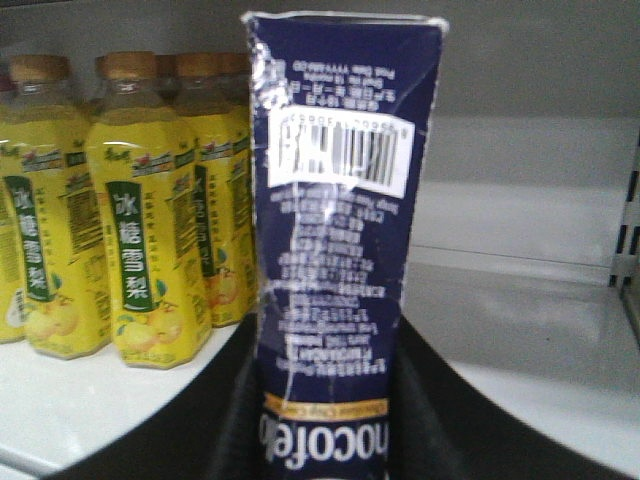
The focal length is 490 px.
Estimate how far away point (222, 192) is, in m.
0.379
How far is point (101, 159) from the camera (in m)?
0.314
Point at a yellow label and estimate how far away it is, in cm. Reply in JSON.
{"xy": [141, 162], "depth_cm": 31.0}
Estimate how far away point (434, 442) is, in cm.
6.7
